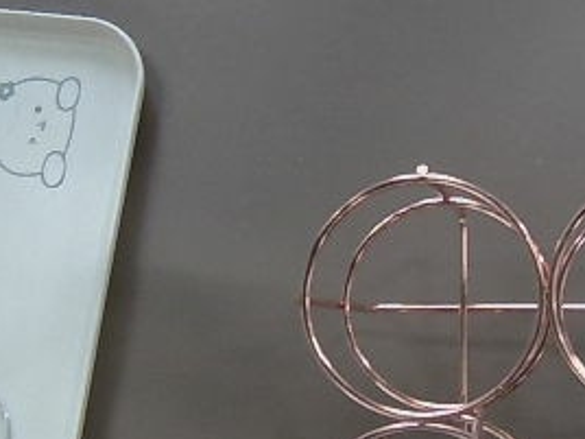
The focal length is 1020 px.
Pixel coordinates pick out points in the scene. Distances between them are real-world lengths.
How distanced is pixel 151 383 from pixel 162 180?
102 mm

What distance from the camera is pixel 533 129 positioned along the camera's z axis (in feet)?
1.644

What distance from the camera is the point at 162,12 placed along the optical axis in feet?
1.804

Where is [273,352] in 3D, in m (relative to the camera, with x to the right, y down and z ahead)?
(-0.009, 0.064, 0.492)

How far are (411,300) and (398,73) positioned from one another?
118mm

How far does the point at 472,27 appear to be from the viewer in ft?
1.709

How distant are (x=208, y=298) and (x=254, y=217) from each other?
46mm

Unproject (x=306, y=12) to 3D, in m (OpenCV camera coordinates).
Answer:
(0.008, -0.108, 0.537)

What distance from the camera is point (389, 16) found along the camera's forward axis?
530 millimetres

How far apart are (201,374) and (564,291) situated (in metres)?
0.179

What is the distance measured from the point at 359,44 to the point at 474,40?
60 mm

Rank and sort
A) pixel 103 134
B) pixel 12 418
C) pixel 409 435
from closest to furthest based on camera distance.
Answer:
pixel 409 435
pixel 12 418
pixel 103 134

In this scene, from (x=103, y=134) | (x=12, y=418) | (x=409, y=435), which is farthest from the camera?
(x=103, y=134)

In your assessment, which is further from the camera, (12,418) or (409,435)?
(12,418)

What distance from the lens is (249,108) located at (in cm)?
52.8

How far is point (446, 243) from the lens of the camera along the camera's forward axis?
49.3cm

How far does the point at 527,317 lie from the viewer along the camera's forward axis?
477 mm

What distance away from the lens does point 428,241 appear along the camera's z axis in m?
0.495

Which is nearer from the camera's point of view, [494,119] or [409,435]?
[409,435]

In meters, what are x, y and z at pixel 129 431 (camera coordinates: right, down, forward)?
(-0.077, 0.101, 0.492)

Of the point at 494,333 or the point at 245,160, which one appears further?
the point at 245,160

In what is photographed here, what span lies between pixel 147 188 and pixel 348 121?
10.7 centimetres

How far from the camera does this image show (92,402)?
0.499m
